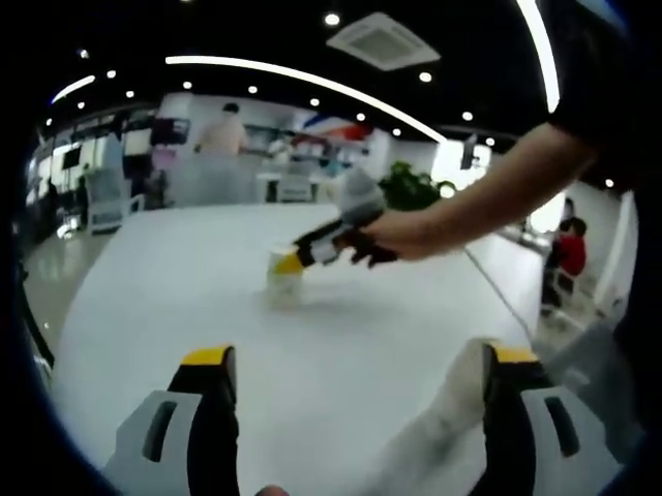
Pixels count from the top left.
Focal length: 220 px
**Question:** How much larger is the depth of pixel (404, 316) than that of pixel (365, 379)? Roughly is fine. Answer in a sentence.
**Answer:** Subtracting the depth of pixel (365, 379) from that of pixel (404, 316) gives 14 cm.

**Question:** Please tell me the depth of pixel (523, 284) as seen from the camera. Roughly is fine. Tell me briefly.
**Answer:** The photo places pixel (523, 284) at a depth of 65 cm.

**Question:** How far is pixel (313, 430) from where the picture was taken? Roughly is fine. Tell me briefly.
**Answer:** The camera is separated from pixel (313, 430) by 16 cm.

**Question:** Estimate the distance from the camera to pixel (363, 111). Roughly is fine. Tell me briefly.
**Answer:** Pixel (363, 111) lies at roughly 519 cm from the camera.

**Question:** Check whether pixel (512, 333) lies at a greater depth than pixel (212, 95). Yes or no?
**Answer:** no

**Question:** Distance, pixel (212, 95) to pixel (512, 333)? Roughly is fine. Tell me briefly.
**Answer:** Pixel (212, 95) and pixel (512, 333) sit about 570 cm from each other.

